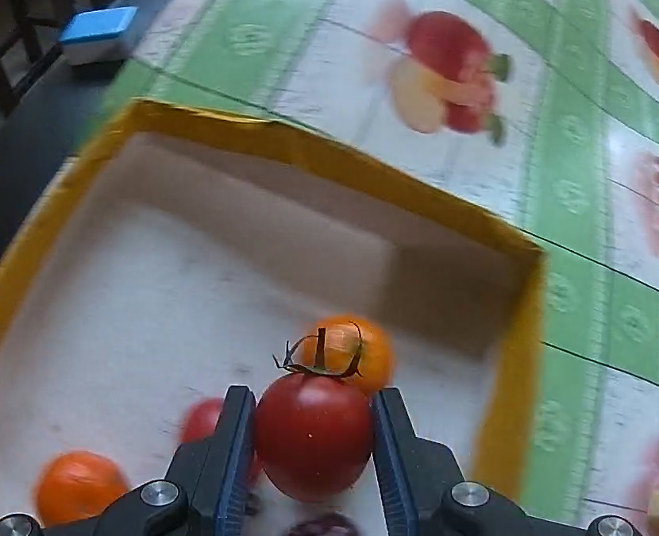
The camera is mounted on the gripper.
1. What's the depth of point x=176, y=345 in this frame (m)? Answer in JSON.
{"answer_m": 0.181}
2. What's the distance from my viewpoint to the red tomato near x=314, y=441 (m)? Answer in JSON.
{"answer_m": 0.105}
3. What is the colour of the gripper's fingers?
Black or dark grey
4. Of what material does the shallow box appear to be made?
Cardboard
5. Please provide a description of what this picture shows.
A gripper holds a red tomato with a green stem above a shallow, yellow-edged box containing several other round items, on a table with a fruit-patterned covering.
